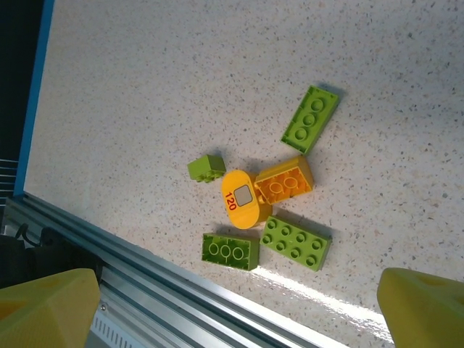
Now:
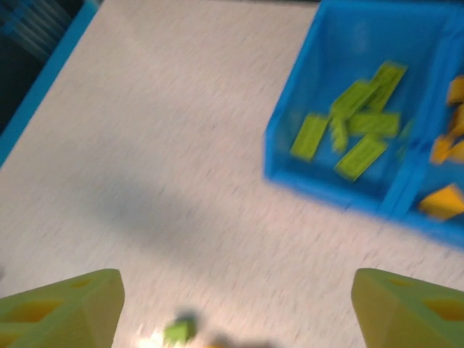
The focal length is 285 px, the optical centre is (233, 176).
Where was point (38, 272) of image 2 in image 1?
[84, 170]
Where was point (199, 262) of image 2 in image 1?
[215, 100]
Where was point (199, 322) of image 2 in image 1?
[227, 157]
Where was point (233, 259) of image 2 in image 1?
[249, 80]
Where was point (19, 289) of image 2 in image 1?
[75, 189]
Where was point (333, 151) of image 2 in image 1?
out of view
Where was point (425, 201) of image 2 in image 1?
out of view
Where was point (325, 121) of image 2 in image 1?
out of view
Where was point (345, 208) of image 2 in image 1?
out of view
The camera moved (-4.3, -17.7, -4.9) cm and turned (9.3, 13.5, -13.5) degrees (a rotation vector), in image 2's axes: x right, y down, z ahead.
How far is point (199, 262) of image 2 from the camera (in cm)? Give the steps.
In image 1: (215, 100)
Lens distortion: small
With the camera's turn undone = (215, 100) rotated by (-9.3, -13.5, 13.5) degrees = (161, 136)
Parallax in y = 136 − 262 = -126 px
Pixels from centre = 136 − 176 = -40 px
Depth = (focal length × move down − pixels from centre × move ahead) ÷ parallax = (285 × (-17.7) − (-40) × (-4.9)) ÷ (-126) = (-5044.5 − 196) ÷ (-126) = -5240.5 ÷ (-126) = 41.6 cm
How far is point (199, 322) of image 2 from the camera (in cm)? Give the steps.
In image 1: (227, 157)
Lens distortion: small
With the camera's turn undone = (227, 157) rotated by (-9.3, -13.5, 13.5) degrees = (158, 194)
Parallax in y = 194 − 322 = -128 px
Pixels from centre = 194 − 176 = 18 px
Depth = (focal length × move down − pixels from centre × move ahead) ÷ parallax = (285 × (-17.7) − 18 × (-4.9)) ÷ (-128) = (-5044.5 − (-88.2)) ÷ (-128) = -4956.3 ÷ (-128) = 38.7 cm
